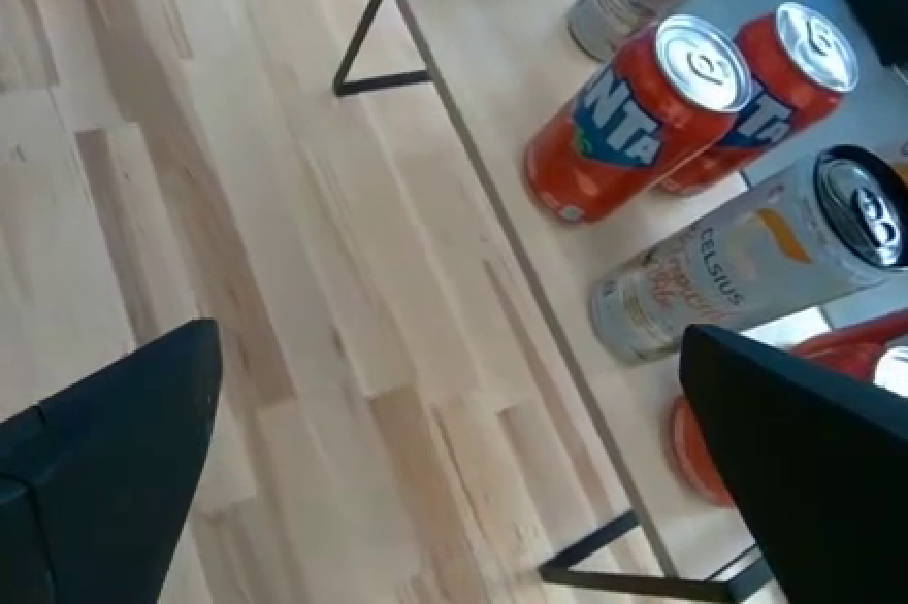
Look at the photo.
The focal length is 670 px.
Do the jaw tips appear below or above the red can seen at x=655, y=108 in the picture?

below

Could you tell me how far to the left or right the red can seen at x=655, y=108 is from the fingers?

right 10 centimetres

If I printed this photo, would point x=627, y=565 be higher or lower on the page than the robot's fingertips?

lower

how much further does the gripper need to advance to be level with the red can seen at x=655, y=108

21 centimetres

